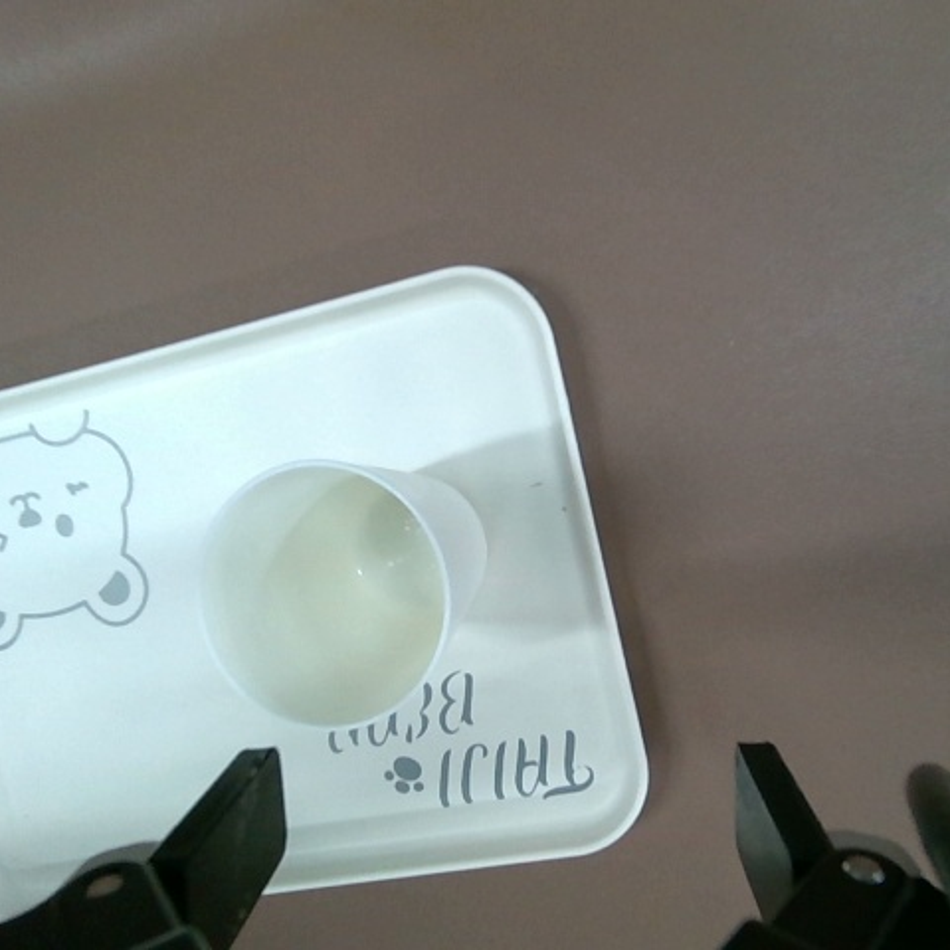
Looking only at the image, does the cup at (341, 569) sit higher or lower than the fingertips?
higher

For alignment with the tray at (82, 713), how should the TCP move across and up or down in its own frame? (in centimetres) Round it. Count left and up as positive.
19, -6

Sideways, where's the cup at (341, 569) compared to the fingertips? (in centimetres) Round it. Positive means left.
7

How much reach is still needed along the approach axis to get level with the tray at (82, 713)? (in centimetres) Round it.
16

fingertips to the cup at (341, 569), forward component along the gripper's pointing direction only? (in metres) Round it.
0.13

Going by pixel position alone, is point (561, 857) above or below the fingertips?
below

